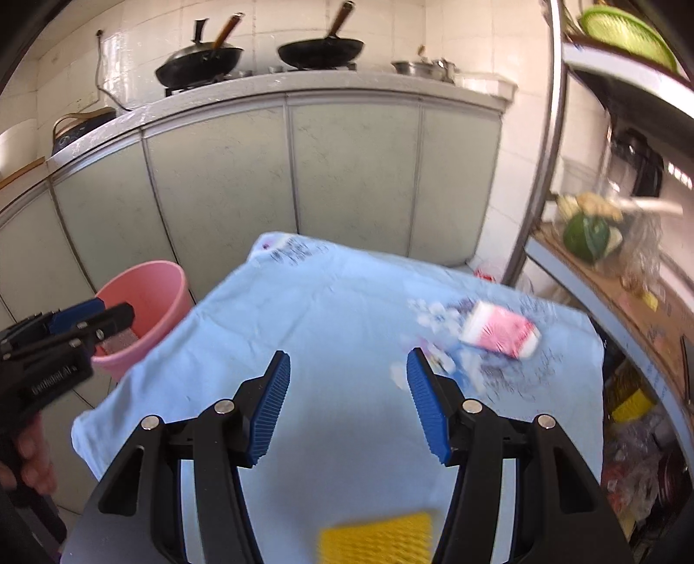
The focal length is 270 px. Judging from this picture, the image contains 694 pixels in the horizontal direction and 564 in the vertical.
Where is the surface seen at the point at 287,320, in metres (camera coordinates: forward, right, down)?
(0.305, -0.071, 0.039)

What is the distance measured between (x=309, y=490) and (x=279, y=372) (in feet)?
0.455

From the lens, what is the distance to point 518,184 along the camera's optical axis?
31.03 inches

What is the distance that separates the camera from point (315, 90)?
0.547 m

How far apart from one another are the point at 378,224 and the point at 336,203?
0.173 meters

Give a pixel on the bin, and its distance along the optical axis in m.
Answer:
(148,300), 0.411 m

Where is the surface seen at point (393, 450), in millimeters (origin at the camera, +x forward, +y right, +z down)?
(191, 38, 137)

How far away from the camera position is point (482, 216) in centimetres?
101.3

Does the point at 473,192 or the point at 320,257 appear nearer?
the point at 320,257

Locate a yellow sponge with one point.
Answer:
(378,538)

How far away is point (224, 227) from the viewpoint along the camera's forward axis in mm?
702

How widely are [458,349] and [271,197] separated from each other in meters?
0.633

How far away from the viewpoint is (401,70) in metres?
0.678

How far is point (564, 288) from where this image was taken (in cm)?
36.3

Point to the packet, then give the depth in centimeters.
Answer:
[501, 332], 24.9 centimeters

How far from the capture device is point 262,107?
534mm

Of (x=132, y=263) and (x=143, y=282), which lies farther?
(x=132, y=263)

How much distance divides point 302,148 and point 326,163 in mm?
83

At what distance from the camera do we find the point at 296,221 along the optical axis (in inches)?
30.40
